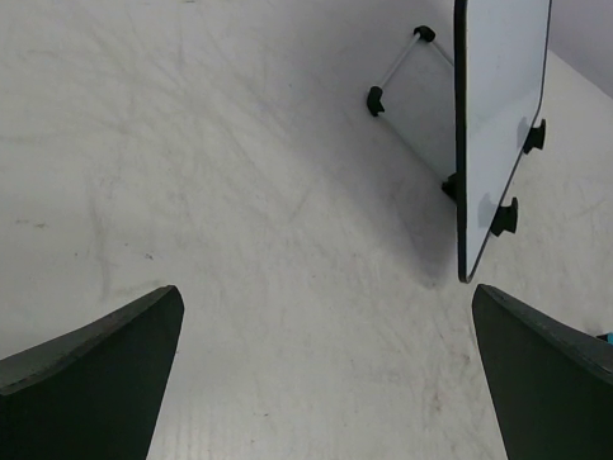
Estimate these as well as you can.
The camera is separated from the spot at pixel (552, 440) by 93 millimetres.
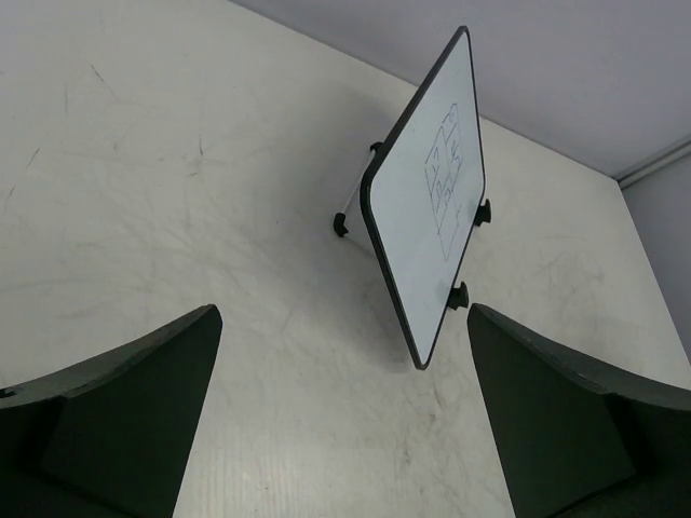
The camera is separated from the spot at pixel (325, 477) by 327 millimetres.
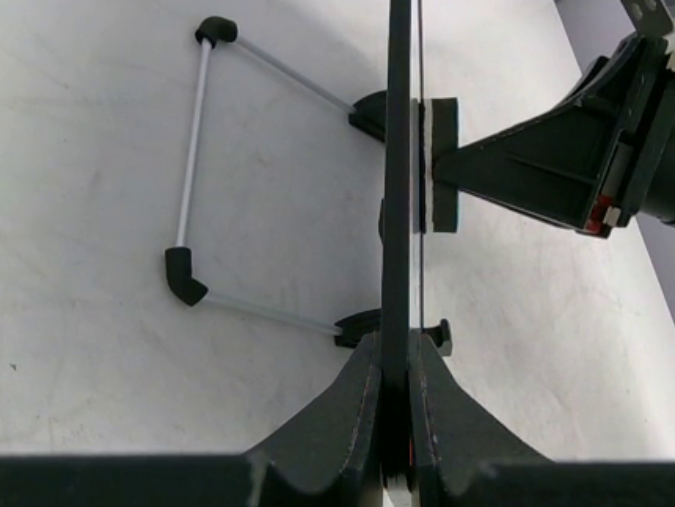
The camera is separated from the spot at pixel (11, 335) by 217 millimetres.
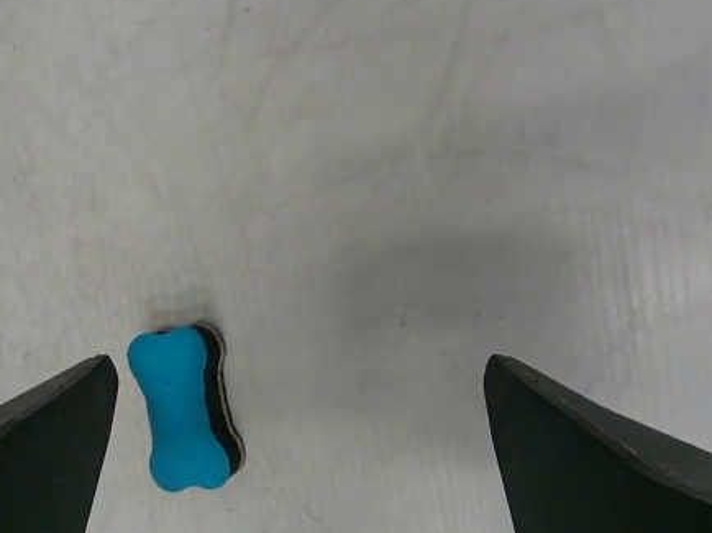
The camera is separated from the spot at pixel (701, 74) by 240 millimetres.
